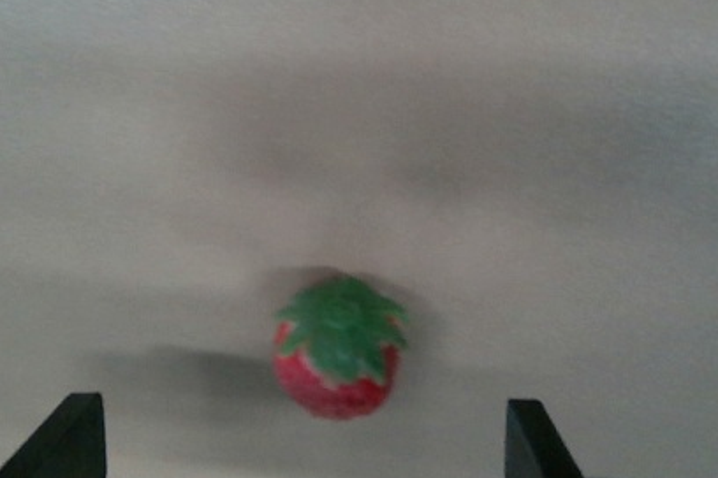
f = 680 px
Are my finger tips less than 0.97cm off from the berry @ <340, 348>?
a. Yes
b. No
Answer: b
